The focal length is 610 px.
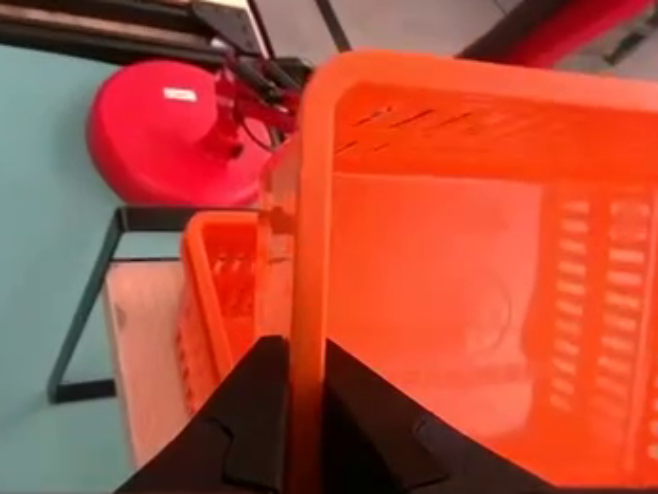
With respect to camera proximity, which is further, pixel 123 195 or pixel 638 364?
pixel 123 195

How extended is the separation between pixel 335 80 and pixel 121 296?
168 millimetres

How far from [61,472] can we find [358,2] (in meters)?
2.207

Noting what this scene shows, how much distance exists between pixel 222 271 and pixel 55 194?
25.7 cm

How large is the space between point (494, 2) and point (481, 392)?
9.581 ft

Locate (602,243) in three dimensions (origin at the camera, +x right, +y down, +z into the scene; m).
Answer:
(0.086, -0.001, 0.210)

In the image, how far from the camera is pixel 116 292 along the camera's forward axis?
0.230 metres

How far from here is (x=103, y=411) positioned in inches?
13.60

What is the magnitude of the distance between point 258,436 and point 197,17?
53.3 cm

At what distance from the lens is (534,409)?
0.207 meters

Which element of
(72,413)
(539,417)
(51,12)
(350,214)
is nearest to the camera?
(350,214)

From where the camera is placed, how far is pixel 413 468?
6.6 cm

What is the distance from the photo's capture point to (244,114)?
398 millimetres

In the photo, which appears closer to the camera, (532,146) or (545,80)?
(545,80)

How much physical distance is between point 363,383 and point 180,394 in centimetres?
15.0

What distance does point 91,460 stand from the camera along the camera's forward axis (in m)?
0.327

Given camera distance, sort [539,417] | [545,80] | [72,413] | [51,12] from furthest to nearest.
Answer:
[51,12], [72,413], [539,417], [545,80]

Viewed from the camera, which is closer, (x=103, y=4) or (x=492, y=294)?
(x=492, y=294)

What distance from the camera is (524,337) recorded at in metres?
0.206

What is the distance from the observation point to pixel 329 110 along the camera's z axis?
0.088m

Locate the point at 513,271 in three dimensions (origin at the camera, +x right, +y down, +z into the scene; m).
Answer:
(0.057, 0.008, 0.205)

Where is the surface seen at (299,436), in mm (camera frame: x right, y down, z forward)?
(-4, 27, 87)

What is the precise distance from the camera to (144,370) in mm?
219
